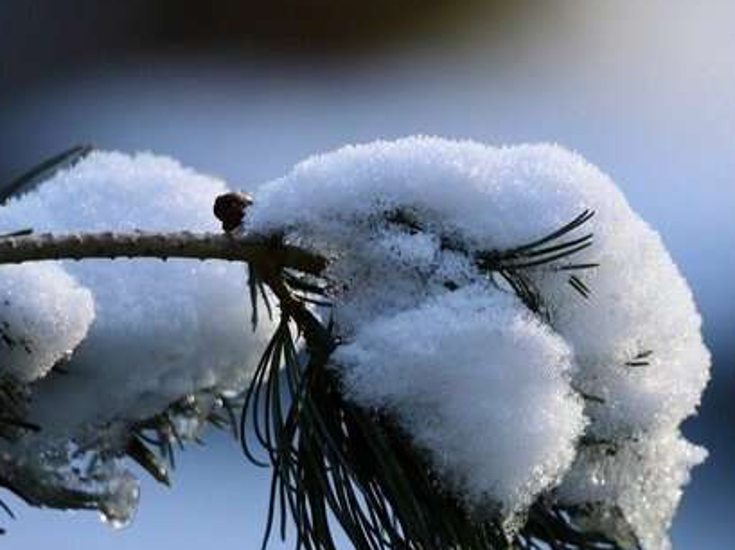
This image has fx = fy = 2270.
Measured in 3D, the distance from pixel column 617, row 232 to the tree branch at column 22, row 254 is 12.0 cm.
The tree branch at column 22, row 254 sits 42.6 cm from the camera.
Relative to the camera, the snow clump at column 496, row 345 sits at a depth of 43.9 cm.
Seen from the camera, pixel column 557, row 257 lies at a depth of 44.9 cm.
